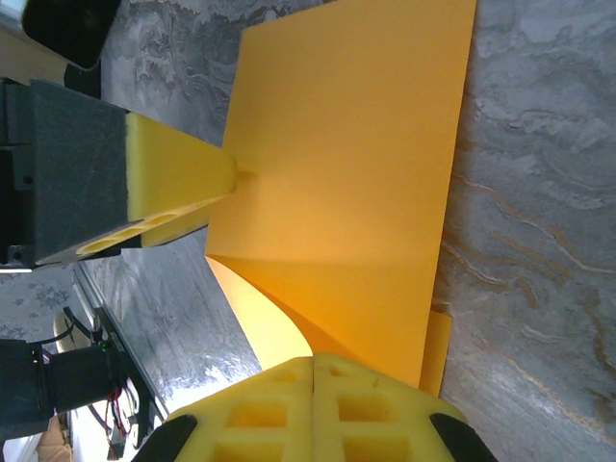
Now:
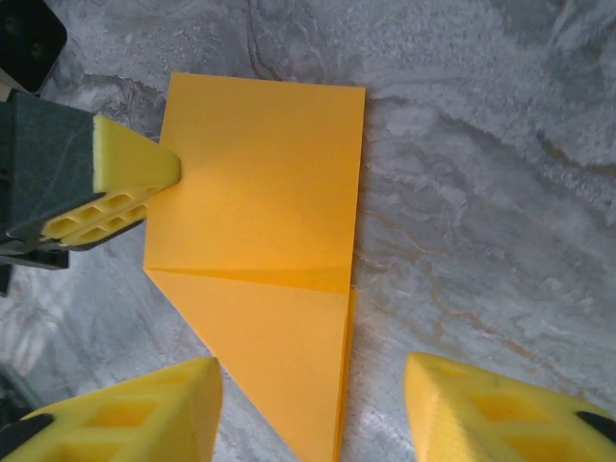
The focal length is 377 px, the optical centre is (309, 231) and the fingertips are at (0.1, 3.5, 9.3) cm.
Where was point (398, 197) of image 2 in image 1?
[536, 163]
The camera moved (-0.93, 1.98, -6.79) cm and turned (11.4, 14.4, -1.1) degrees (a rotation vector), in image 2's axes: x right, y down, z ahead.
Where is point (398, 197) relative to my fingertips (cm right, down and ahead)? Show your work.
Match in image 1: (536, 163)
Lens distortion: small
Corrected for the turn = (536, 163) rotated by (-11.4, -14.4, 1.1) degrees = (420, 245)
Parallax in y = 245 − 197 = 48 px
Pixels from centre = 245 − 231 = 14 px
Depth = (focal length × move down − pixels from centre × move ahead) ÷ parallax = (377 × 1.98 − 14 × (-6.79)) ÷ 48 = (746.46 − (-95.06)) ÷ 48 = 841.52 ÷ 48 = 17.5 cm
Right of the camera = (x − centre x) × depth ÷ focal length = (398 − 309) × 17.5 ÷ 377 = 4.1 cm
Down from the camera = (y − centre y) × depth ÷ focal length = (197 − 231) × 17.5 ÷ 377 = -1.6 cm
From the fingertips = (right, down, depth) − fingertips = (4.1, -1.6, 17.5) − (0.1, 3.5, 9.3) = (4.0, -5.1, 8.2) cm
Between the fingers? no
